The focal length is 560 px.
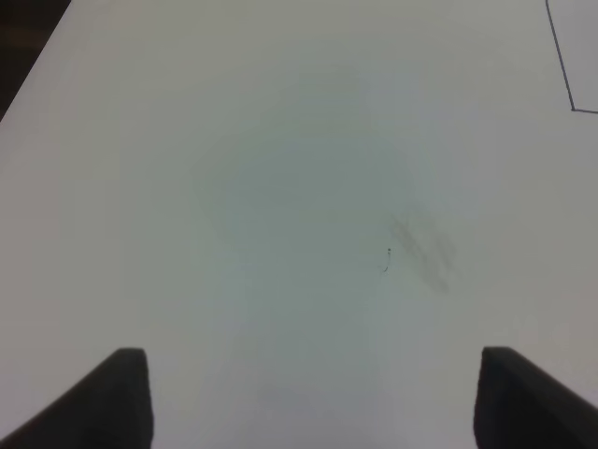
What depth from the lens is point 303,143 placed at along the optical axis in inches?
17.83

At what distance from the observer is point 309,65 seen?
500mm

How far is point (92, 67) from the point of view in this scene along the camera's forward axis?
0.48m

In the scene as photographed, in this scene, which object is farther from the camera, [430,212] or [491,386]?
[430,212]

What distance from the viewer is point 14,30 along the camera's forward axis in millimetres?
500

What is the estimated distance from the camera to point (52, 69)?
1.568ft

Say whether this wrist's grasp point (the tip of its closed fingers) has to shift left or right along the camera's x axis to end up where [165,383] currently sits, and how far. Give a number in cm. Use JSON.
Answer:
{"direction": "left", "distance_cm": 2.9}

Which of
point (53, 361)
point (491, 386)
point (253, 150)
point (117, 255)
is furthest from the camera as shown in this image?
point (253, 150)

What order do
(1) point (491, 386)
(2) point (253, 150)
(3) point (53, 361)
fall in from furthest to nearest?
(2) point (253, 150) > (3) point (53, 361) > (1) point (491, 386)

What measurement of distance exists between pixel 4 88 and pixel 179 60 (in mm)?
142

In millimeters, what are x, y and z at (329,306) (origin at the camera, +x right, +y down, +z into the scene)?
(17, 53, 380)

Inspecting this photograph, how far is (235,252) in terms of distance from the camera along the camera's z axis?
39.7 cm

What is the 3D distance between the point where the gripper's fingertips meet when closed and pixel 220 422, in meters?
0.23

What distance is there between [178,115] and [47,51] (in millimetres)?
135

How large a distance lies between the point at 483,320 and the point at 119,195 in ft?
0.89

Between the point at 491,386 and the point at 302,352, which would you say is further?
the point at 302,352

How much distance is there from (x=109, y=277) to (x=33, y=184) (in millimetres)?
99

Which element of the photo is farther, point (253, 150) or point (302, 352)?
point (253, 150)

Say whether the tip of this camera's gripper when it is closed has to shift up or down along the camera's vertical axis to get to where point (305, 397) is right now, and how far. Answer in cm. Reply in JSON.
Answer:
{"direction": "down", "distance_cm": 7.3}

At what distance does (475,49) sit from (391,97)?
0.347 ft

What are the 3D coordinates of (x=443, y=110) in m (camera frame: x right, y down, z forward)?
(0.117, -0.099, 0.480)

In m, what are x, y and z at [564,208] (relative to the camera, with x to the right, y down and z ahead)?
(0.198, -0.015, 0.435)

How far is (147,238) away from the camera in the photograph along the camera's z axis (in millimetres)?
398

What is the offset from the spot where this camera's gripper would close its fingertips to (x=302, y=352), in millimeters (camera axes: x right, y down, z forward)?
(-5, 49, 238)

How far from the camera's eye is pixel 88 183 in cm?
42.0

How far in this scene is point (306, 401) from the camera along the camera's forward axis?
0.35m

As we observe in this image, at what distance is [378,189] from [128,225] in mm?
186
